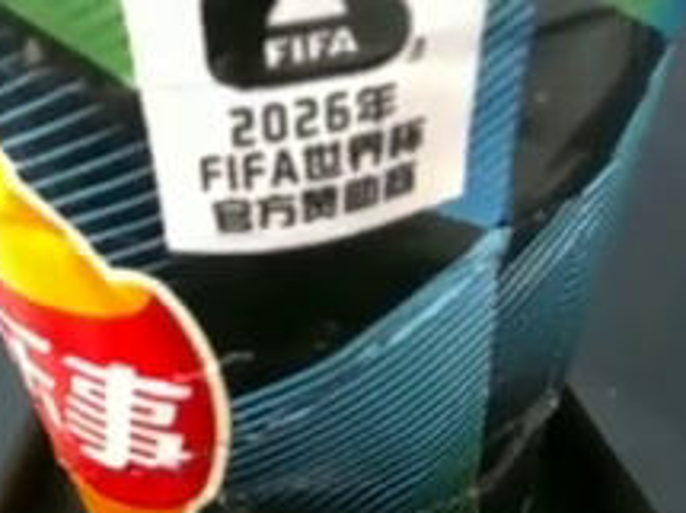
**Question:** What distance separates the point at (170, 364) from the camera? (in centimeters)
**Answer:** 6 cm

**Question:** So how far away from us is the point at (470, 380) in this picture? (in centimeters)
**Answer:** 7 cm

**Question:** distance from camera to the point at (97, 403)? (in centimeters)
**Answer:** 7 cm

